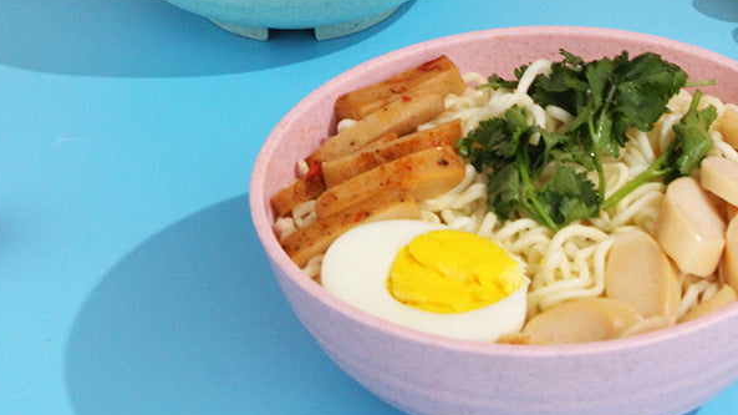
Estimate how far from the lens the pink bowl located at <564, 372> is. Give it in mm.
429 mm or so.
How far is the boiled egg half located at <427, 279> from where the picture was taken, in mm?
Looks like 474 mm.
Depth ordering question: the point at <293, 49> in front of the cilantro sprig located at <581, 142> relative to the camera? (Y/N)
N
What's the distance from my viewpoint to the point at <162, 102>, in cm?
62.6 cm from the camera.
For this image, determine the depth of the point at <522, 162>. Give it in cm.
Its depth is about 49.8 cm.
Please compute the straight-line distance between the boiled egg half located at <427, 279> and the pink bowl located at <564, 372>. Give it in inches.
About 2.2 in.
